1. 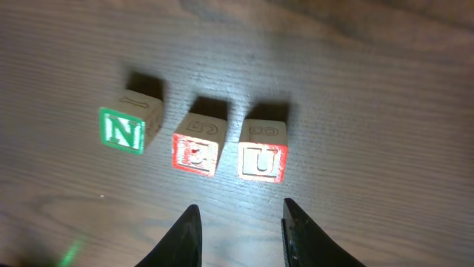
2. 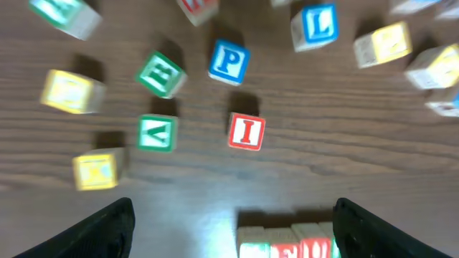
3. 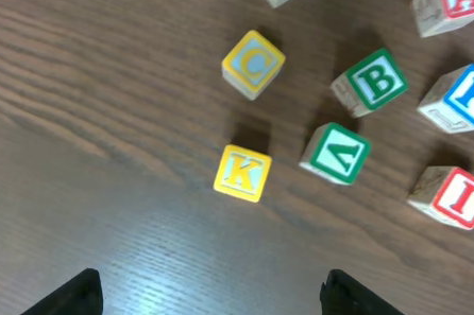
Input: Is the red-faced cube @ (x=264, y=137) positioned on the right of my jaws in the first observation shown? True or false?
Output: true
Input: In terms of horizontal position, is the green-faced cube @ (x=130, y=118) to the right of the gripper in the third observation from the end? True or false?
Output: false
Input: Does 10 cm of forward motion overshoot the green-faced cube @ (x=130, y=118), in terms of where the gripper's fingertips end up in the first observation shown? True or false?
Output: true
